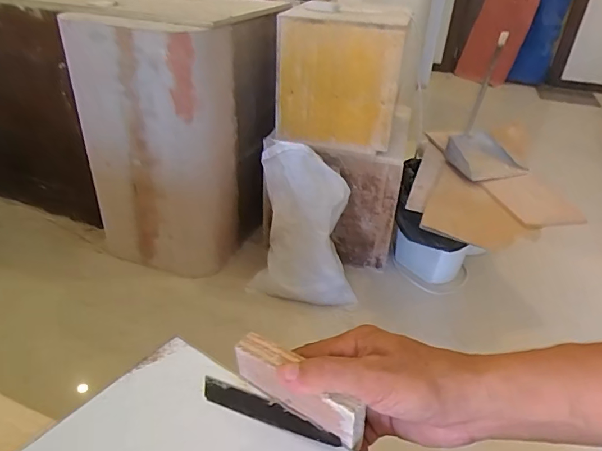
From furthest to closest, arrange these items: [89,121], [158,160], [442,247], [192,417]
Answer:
[442,247] → [158,160] → [89,121] → [192,417]

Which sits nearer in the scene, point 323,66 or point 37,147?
point 323,66

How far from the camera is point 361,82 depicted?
4.751 feet

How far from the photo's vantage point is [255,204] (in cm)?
218.0

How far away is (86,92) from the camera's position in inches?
48.12

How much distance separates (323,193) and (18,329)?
103.2cm

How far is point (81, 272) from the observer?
1579 millimetres

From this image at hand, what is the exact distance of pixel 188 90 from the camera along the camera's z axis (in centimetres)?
131.4

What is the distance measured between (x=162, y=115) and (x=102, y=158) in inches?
8.75

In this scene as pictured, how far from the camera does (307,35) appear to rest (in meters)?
1.312

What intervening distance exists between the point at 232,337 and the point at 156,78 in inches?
33.52

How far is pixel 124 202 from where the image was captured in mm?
1454

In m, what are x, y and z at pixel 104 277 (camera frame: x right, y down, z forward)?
(-0.681, 0.182, 1.549)

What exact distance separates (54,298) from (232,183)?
2.291 feet

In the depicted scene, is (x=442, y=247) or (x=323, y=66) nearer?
(x=323, y=66)

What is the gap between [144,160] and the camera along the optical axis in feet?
4.569

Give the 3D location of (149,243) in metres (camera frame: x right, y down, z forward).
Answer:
(-0.532, 0.062, 1.568)

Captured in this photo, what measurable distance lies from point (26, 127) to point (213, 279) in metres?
0.876

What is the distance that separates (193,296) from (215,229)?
0.845 feet

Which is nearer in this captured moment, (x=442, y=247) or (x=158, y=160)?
(x=158, y=160)

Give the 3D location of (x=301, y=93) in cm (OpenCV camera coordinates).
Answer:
(0.1, -42.0, 142.1)

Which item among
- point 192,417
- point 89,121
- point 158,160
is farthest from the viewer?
point 158,160

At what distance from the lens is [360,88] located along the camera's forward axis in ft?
4.779
